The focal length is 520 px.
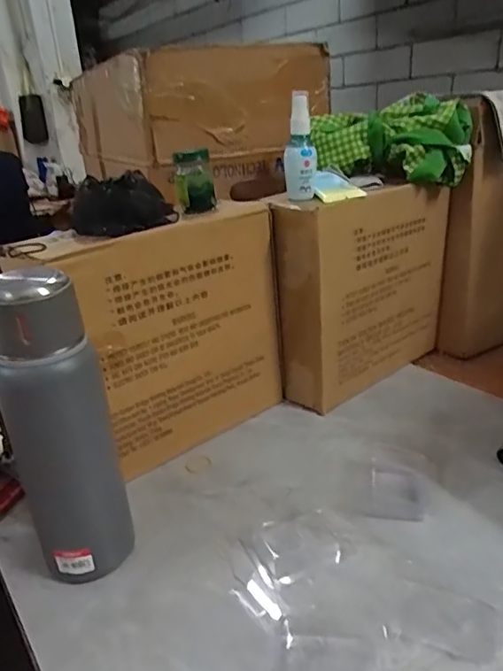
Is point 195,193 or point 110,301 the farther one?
point 195,193

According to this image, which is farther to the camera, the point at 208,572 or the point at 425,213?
the point at 425,213

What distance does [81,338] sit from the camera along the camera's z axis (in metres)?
0.413

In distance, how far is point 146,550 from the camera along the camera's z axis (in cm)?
49.6

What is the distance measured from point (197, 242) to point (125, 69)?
0.362 m

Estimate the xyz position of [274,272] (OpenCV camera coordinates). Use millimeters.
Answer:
(28, -80, 657)

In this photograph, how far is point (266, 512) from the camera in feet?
1.758

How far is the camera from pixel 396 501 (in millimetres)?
521

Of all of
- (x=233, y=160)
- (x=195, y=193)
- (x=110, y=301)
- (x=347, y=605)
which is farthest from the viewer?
(x=233, y=160)

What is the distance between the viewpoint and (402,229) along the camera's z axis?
27.74 inches

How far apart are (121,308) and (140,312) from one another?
0.022 meters

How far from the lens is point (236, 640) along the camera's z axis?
1.318ft

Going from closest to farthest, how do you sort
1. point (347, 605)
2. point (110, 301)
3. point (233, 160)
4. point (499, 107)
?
point (347, 605)
point (110, 301)
point (499, 107)
point (233, 160)

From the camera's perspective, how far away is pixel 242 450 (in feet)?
2.060

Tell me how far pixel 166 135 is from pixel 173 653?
0.651 m

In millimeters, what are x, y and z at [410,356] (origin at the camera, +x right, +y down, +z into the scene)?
(246, 32, 806)

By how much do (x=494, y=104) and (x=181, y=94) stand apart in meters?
0.435

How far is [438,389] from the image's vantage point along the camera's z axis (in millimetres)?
718

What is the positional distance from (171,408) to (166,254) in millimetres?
180

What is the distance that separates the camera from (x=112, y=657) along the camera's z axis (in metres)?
0.403

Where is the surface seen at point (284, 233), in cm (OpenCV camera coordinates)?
(4.0, -12.4, 63.0)

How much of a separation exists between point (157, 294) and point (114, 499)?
0.697 ft
